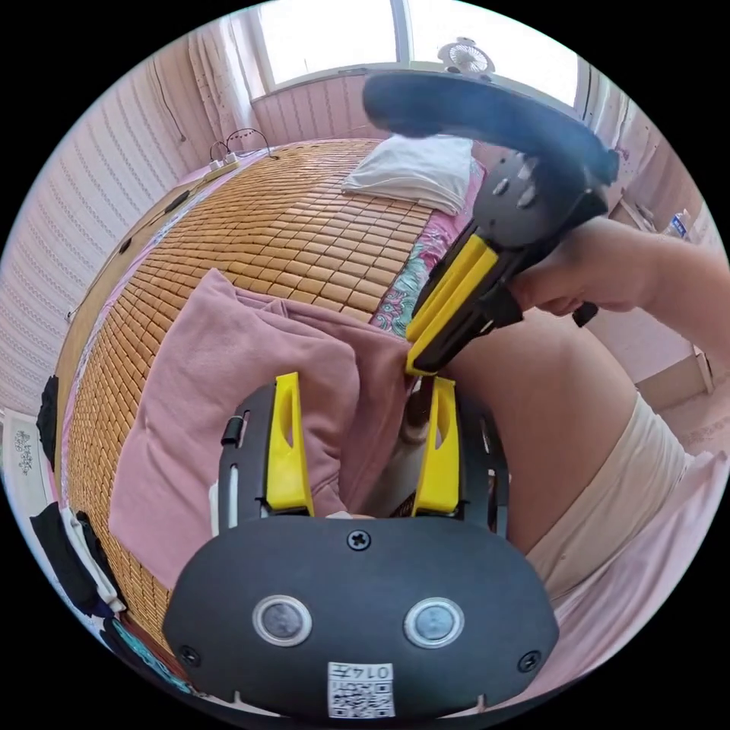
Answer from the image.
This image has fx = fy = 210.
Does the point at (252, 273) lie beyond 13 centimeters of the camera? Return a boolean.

True

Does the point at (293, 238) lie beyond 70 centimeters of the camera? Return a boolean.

False

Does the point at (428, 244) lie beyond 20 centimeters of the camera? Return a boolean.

True

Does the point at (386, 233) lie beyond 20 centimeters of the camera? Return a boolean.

True

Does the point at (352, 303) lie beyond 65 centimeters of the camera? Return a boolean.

False

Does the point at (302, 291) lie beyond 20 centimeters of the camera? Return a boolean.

True

